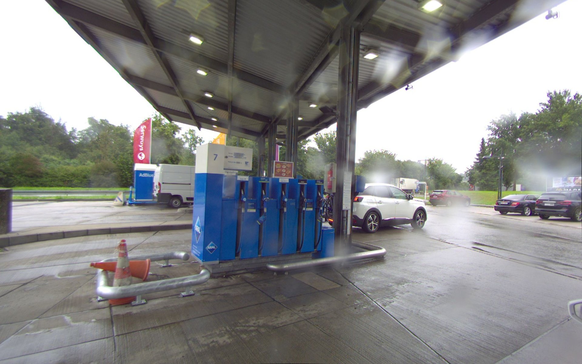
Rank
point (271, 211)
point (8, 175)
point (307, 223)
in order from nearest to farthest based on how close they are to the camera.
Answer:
point (271, 211) → point (307, 223) → point (8, 175)

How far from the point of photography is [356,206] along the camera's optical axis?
9.25 meters

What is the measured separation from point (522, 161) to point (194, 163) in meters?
57.3

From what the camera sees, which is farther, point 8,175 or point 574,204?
point 8,175

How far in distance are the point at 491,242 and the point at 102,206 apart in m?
17.8

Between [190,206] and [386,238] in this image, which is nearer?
[190,206]

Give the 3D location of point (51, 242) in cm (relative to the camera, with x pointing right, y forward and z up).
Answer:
(-547, 677, -128)

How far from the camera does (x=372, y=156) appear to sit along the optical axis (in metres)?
77.8

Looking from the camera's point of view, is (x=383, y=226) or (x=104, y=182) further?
(x=104, y=182)

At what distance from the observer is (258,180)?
5.05 meters

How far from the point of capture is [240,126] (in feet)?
74.3

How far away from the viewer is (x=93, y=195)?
22.0m

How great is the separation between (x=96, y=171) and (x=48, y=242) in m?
36.0

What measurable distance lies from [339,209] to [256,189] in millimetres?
2203

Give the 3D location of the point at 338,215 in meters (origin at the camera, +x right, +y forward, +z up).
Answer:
(0.99, 6.45, -0.65)

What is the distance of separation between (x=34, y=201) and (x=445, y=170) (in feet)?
268

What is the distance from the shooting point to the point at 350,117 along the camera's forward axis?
6.54 m

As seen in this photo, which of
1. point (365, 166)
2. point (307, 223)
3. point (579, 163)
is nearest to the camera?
point (307, 223)

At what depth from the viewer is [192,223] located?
15.8 ft

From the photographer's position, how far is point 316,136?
64.6 metres

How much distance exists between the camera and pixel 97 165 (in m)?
37.7

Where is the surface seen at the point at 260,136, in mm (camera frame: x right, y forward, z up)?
(-2566, 23548, 3644)

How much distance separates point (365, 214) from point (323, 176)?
3524 mm
